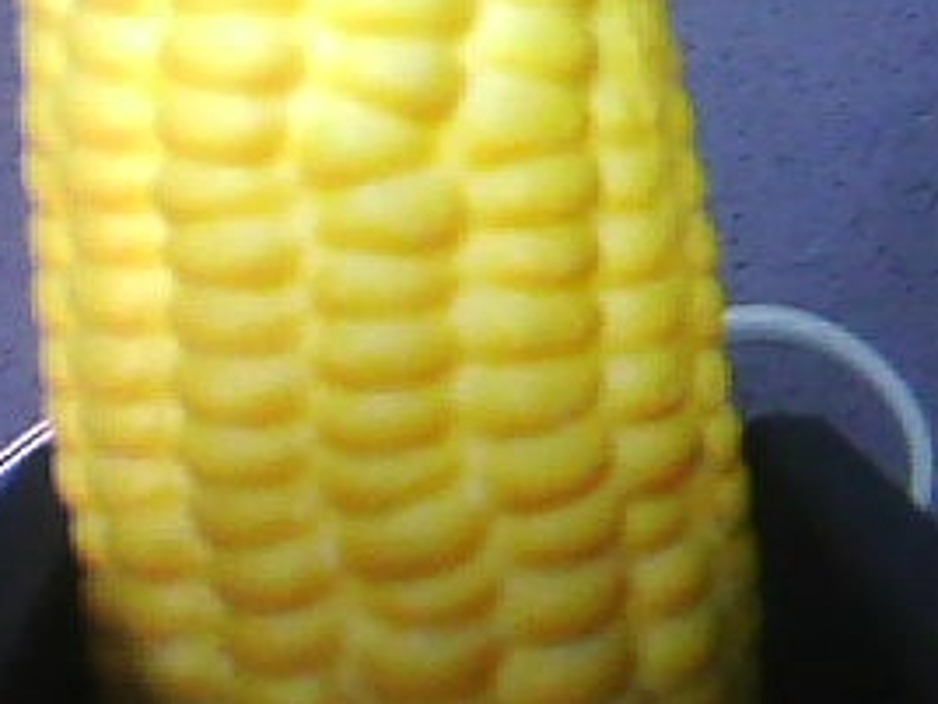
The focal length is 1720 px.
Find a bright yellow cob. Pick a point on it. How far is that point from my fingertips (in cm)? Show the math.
Where the fingertips would meet: at (424, 539), depth ≈ 12.0 cm
Bright yellow cob: at (376, 246), depth ≈ 9.0 cm
Ahead = object depth - fingertip depth = 9.0 - 12.0 = -3.0 cm
Right of the fingertips ≈ -0.3 cm
Down from the fingertips ≈ -2.3 cm
Straight-line distance = √(ahead² + right² + down²) = √((-3.0)² + (-0.3)² + (-2.3)²) = 3.8 cm
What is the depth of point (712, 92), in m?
0.555
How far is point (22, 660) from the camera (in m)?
0.090
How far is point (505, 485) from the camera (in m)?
0.093
